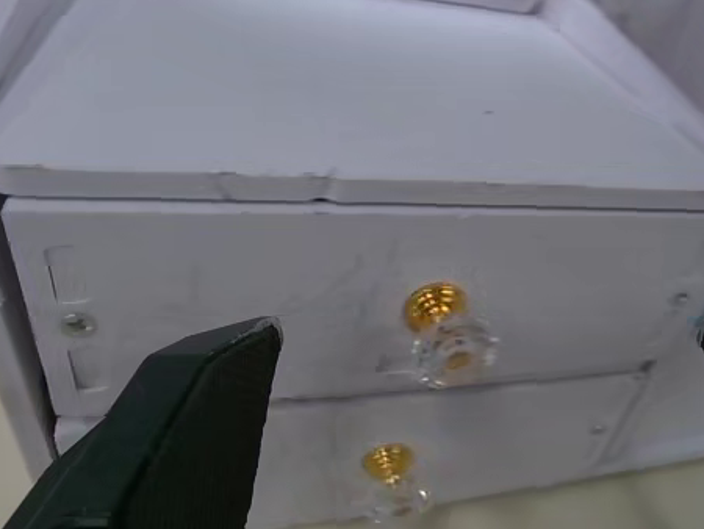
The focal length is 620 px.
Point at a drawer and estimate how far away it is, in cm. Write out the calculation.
Position in the image: (584, 291)
Opposite edges: (27, 307), (694, 316)
Size in pixels = √((694 - 27)² + (316 - 307)²) = 667 px
Actual size ≈ 15.5 cm
Depth = focal length · actual size / size in pixels = 620 · 15.5 / 667 = 14.4 cm
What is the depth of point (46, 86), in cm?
12.0
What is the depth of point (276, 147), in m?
0.117
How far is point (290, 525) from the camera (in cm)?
17.1
